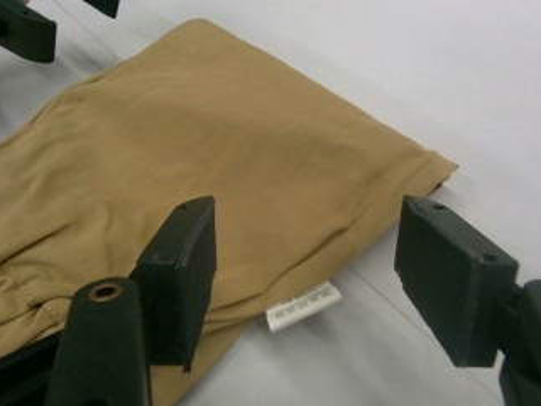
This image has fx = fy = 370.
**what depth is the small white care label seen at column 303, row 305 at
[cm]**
13.8 cm

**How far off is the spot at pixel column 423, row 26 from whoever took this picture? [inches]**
9.5 in

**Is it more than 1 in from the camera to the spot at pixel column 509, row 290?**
yes

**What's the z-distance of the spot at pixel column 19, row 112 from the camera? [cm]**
26.2 cm

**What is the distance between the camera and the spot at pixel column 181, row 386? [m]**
0.132 m

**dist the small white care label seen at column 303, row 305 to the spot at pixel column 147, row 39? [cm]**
25.3 cm

